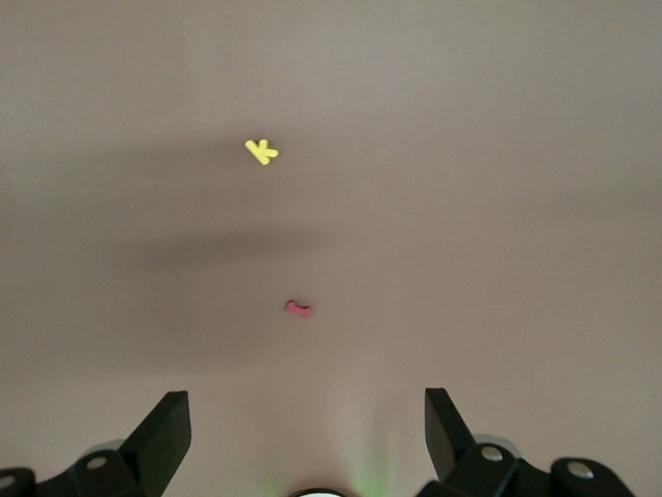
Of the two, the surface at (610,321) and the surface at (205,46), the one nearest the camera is the surface at (205,46).
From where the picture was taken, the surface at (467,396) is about 24.3 inches away.
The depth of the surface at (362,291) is 21.2 inches.
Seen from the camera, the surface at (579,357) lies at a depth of 24.0 inches.
